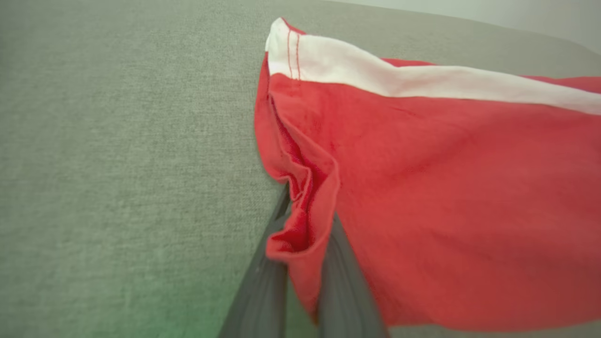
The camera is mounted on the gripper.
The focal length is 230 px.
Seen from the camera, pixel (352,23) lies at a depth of 0.226 m.
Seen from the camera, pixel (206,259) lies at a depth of 0.094 m.
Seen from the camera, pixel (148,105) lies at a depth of 0.127 m.
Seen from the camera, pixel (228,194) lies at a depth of 0.108 m.
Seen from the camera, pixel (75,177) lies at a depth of 0.101 m.
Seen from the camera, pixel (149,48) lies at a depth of 0.155 m.
